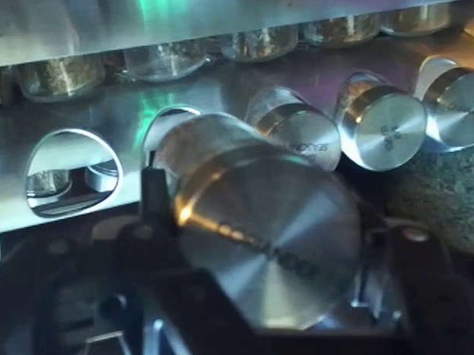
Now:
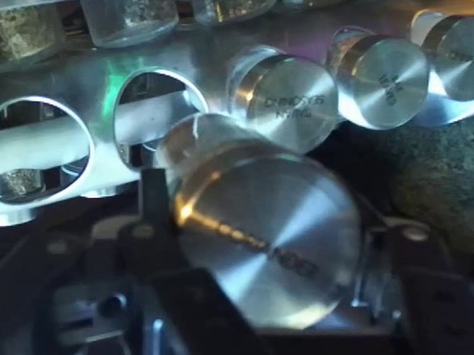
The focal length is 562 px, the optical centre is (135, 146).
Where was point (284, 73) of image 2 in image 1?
[296, 123]
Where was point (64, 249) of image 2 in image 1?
on the gripper
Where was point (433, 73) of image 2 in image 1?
[431, 119]
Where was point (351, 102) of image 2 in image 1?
[352, 144]
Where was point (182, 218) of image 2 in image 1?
moved
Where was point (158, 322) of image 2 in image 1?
on the gripper
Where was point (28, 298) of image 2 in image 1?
on the gripper
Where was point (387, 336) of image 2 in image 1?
on the gripper
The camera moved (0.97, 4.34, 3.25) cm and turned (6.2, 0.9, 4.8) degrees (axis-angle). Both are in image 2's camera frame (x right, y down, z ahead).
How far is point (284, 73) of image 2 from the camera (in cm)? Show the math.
Match in image 1: (296, 123)
Lens distortion: small
Corrected for the turn = (296, 123) rotated by (-6.2, -0.9, -4.8) degrees = (287, 171)
Disparity in y = 171 − 73 = 98 px
Pixels from centre = 171 − 146 = 25 px
Depth = (focal length × move down − pixels from centre × move ahead) ÷ disparity = (562 × 4.34 − 25 × 3.25) ÷ 98 = (2439.08 − 81.25) ÷ 98 = 2357.83 ÷ 98 = 24.1 cm
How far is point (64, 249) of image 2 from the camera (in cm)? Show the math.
Match in image 1: it moves with the camera, so can't triangulate
Depth ≈ 11.7 cm
